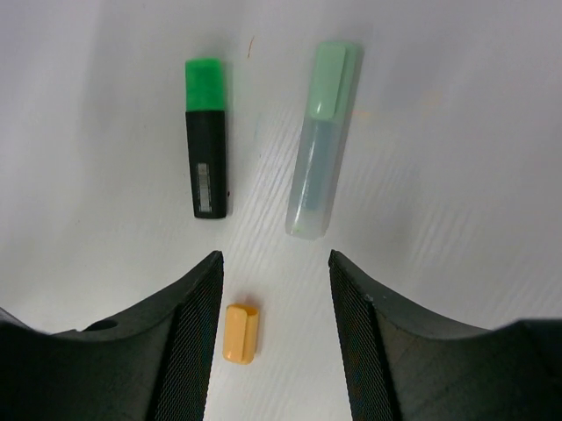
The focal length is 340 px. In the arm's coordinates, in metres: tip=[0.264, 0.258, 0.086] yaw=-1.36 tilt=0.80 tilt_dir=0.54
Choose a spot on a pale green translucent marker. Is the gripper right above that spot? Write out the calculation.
Pale green translucent marker: pixel (320, 139)
Where the gripper would land: (312, 231)
Error right in the image ≈ 0.007 m
Error up in the image ≈ 0.056 m
Image right, in the arm's axes = (cos(yaw), sin(yaw)) = (cos(-1.36), sin(-1.36)) = (0.209, -0.978)
Image up, in the arm's axes = (-sin(yaw), cos(yaw)) = (0.978, 0.209)
Move = error right · image right + error up · image up = 0.007 · (0.209, -0.978) + 0.056 · (0.978, 0.209) = (0.056, 0.005) m
Target = tip + move = (0.264, 0.258) + (0.056, 0.005) = (0.320, 0.263) m
Distance to move = √(0.056² + 0.005²) = 0.056 m
Lined up (within 0.02 m)? 0.056 ≥ 0.02, so no
